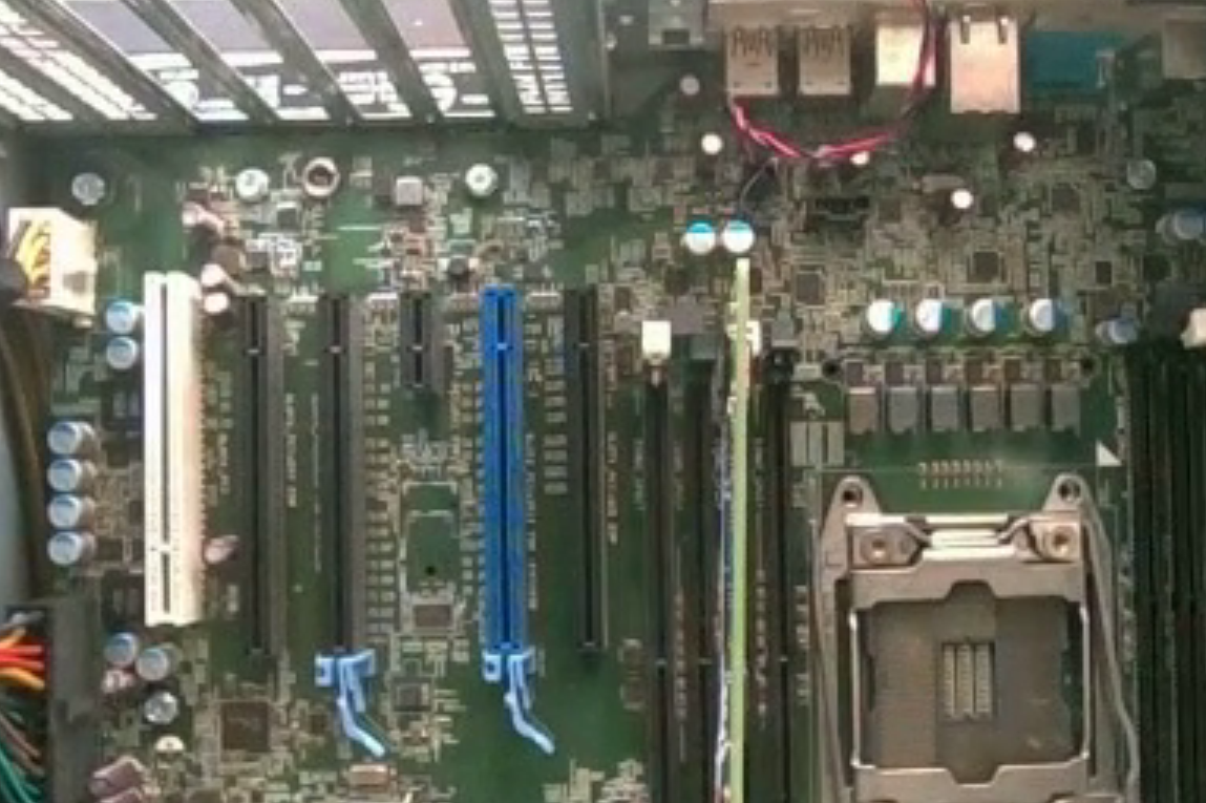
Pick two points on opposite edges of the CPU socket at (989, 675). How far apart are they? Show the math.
Physical size ≈ 7.8 cm
Edge pixels: (818, 681), (1117, 672)
Size in the image = √((1117 − 818)² + (681 − 672)²) = 299 px
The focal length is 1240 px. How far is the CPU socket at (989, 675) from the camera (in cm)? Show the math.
Depth = focal length × physical size ÷ size in the image = 1240 × 7.8 ÷ 299 = 32.3 cm
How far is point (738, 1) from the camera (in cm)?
29.0
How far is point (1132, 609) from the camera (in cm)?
32.3
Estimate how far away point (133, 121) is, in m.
0.310
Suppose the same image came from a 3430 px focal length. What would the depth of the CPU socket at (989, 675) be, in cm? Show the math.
Depth = focal length × physical size ÷ size in the image = 3430 × 7.8 ÷ 299 = 89.5 cm
